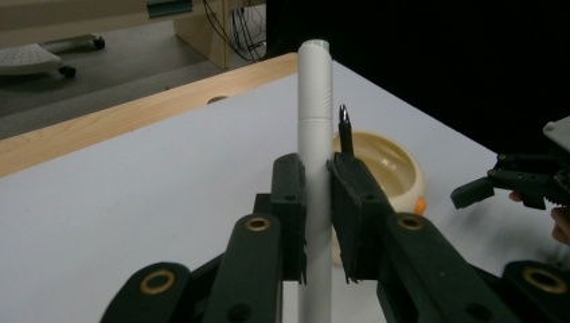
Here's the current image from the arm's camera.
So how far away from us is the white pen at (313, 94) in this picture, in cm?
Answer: Around 10.1 centimeters.
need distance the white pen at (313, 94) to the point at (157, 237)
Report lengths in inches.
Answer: Straight line: 9.7 inches.
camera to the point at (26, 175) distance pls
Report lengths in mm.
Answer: Depth: 317 millimeters.
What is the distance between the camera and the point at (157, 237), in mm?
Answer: I'd estimate 283 millimeters.
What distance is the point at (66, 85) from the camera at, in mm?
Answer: The camera is 1452 millimeters from the point at (66, 85).
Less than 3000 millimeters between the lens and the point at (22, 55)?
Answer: Yes
